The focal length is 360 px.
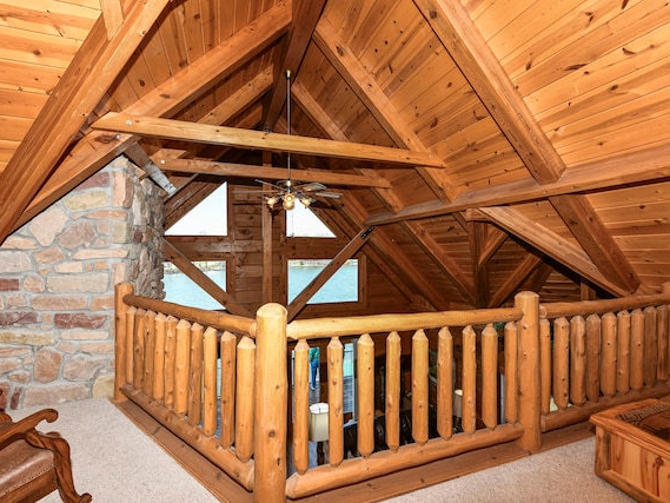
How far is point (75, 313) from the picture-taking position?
2.98 m

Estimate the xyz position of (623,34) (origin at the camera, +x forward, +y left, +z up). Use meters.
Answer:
(1.91, -1.53, 1.15)

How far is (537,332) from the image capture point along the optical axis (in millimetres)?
2215

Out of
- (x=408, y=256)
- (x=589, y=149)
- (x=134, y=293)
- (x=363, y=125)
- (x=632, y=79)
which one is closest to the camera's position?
(x=632, y=79)

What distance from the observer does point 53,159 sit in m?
2.16

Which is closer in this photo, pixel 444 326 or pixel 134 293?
pixel 444 326

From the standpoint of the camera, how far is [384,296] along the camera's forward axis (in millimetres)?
7724

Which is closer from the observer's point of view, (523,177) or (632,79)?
(632,79)

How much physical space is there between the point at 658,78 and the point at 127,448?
3.78 meters

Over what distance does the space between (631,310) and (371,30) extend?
3111 millimetres

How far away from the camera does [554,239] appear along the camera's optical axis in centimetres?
362

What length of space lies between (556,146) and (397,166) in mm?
1977

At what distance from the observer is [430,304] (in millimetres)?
7362

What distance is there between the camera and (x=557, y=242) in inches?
142

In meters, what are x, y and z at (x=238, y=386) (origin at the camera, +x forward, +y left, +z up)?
(1.77, 0.47, -0.67)

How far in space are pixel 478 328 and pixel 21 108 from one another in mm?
6265

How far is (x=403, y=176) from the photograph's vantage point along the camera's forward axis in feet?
15.2

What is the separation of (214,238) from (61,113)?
448 cm

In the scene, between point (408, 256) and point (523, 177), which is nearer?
point (523, 177)

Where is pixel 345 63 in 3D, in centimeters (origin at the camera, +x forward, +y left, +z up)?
(337, -10, 176)

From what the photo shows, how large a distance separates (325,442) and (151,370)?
127 inches

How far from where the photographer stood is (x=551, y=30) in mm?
2112

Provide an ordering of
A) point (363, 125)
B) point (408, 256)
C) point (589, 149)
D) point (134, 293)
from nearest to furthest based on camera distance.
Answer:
point (589, 149) → point (134, 293) → point (363, 125) → point (408, 256)
